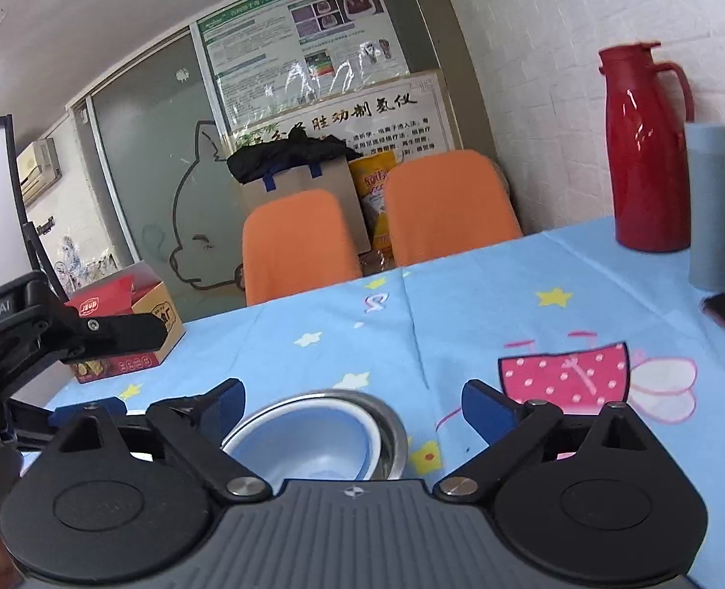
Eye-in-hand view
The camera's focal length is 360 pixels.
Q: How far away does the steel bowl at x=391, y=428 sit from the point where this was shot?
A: 212 mm
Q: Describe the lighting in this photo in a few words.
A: Bright, even indoor lighting
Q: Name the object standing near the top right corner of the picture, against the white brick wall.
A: A red jug with a handle
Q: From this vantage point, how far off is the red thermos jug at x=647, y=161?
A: 339 mm
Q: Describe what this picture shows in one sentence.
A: A black two-fingered gripper is held over a table with a blue patterned cloth, on which there are bowls, a red jug and a cardboard box, with two orange chairs and posters behind.
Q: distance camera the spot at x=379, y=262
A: 1246 mm
